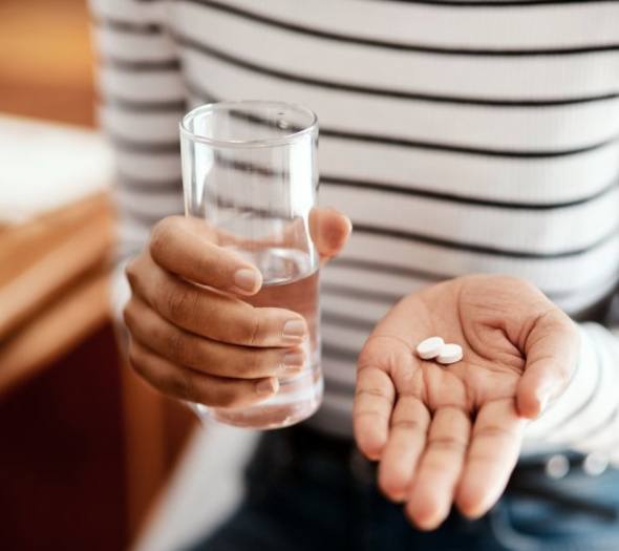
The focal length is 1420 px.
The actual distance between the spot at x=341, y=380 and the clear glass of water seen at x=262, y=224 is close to 7.9 inches.
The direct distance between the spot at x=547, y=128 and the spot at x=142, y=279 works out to 8.6 inches.
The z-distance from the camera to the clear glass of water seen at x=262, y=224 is 25.0 inches.
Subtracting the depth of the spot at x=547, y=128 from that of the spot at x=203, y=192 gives -3.7 inches.
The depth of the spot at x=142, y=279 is 25.2 inches.
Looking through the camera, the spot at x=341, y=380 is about 32.0 inches away.
